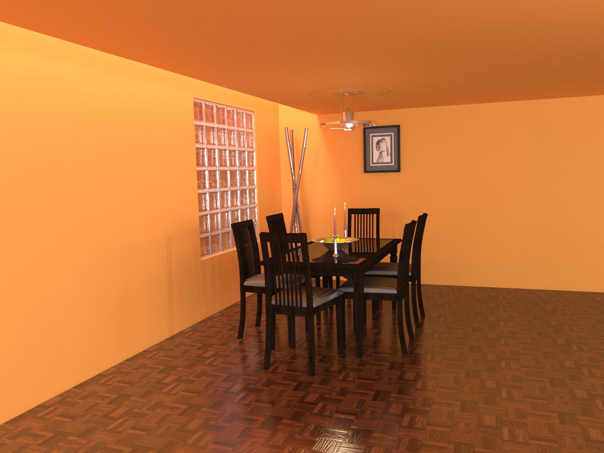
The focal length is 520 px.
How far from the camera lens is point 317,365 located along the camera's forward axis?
3.06 m

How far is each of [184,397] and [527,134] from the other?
147 inches

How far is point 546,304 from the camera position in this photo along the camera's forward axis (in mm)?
4268

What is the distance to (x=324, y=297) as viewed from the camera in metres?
3.03

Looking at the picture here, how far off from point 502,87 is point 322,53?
6.18 ft

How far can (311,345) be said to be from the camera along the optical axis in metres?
2.91

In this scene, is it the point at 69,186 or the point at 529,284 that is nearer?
the point at 69,186

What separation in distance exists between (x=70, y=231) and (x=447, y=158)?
3460mm

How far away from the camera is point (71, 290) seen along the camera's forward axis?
2.83 m

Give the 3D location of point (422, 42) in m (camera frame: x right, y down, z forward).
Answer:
(0.56, -0.86, 2.45)

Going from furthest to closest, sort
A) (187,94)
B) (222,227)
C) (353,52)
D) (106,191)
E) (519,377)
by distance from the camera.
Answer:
(222,227), (187,94), (106,191), (519,377), (353,52)

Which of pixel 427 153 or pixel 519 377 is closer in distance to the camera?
pixel 519 377

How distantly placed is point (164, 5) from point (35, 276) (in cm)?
155

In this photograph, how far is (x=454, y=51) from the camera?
8.65 ft

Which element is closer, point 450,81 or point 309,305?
point 309,305

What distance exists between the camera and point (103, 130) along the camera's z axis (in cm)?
305

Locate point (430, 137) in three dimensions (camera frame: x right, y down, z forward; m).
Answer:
(1.23, -0.85, 5.00)

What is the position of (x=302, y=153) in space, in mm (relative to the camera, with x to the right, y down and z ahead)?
(9, -719, 5122)

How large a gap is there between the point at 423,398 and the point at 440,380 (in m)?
0.26

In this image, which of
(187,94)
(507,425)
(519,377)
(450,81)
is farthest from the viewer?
(187,94)

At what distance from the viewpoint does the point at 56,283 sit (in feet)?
8.98

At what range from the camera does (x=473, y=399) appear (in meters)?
2.56

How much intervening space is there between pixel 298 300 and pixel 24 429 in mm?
1460
